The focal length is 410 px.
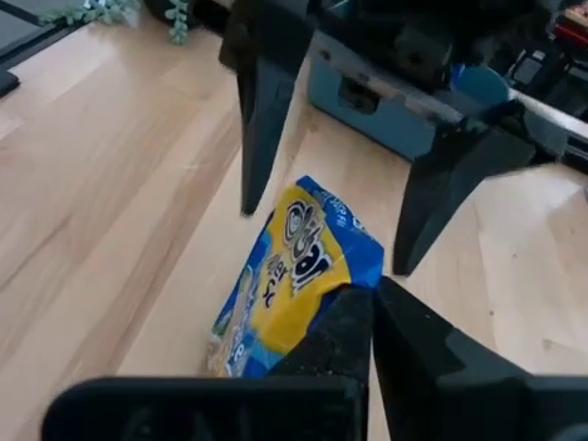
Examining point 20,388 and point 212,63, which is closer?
point 20,388

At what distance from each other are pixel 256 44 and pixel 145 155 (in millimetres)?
185

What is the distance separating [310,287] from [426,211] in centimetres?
8.6

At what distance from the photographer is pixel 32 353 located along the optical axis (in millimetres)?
202

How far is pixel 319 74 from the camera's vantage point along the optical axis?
0.39m

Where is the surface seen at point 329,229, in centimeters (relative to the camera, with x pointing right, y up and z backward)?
(1.1, -0.3, -11.8)

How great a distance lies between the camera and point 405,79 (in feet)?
0.59

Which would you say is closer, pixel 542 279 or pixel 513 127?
pixel 513 127

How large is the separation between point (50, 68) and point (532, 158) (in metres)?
0.36

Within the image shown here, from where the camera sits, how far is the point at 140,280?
242 millimetres

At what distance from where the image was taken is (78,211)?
26.1 cm

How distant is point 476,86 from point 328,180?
20.1 centimetres

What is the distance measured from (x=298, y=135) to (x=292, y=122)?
17 millimetres

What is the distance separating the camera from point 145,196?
28.3 cm

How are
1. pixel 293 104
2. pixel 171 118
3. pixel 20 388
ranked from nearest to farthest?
1. pixel 20 388
2. pixel 171 118
3. pixel 293 104

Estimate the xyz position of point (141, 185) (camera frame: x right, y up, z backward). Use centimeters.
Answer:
(-10.4, 2.4, -28.9)

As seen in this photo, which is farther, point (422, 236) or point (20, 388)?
point (20, 388)

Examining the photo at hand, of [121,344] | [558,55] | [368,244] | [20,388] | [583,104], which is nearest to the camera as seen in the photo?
[368,244]

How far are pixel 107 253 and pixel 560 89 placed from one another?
117.51 inches

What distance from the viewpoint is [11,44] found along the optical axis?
347 millimetres

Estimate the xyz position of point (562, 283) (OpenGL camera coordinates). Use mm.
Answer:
(248, -58, -356)

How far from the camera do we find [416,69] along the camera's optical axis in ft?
0.57

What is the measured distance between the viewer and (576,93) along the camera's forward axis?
97.39 inches
